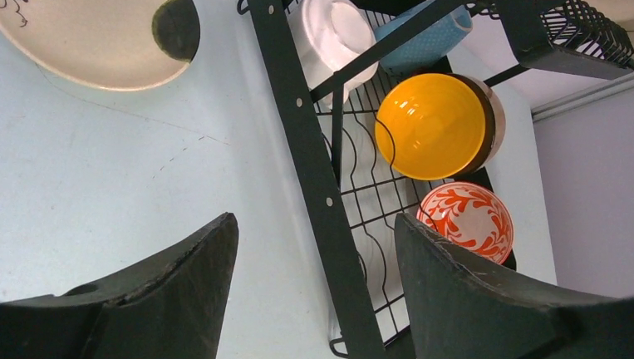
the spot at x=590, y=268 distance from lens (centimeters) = 72.9
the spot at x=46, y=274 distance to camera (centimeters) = 23.3
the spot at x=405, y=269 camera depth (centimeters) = 13.1
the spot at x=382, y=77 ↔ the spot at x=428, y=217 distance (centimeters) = 19.2
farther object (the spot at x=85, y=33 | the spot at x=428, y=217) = spot at x=428, y=217
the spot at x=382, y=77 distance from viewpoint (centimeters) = 47.2
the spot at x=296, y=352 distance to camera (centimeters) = 32.6
